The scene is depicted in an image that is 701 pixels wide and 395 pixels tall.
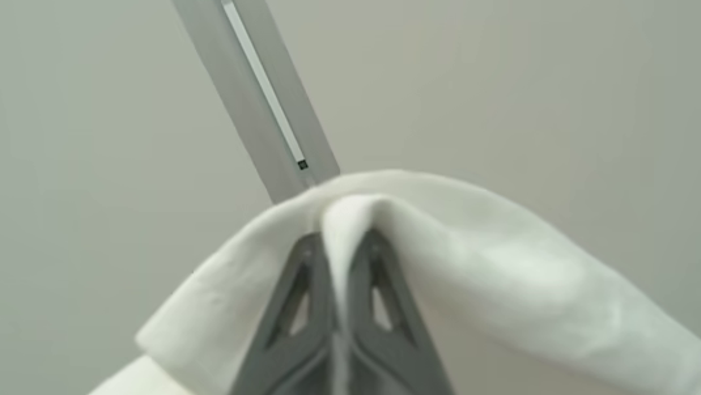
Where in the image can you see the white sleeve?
(502, 306)

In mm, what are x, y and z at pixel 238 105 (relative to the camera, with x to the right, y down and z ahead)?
(-95, -78, 542)

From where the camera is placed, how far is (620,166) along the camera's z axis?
53.4 cm

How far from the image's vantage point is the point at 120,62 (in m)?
0.54

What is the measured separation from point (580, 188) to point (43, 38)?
468 millimetres

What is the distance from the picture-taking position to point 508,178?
0.56 m

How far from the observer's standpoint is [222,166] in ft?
1.85

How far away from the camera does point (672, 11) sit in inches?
19.14

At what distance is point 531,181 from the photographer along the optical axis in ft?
1.82

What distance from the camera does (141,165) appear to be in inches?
22.56

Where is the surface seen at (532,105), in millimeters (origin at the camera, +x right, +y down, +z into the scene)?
(146, -74, 531)

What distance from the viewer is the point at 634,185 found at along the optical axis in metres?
0.54

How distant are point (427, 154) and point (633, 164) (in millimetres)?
164

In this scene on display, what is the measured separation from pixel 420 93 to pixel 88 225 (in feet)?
1.09

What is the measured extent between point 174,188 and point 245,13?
170 mm
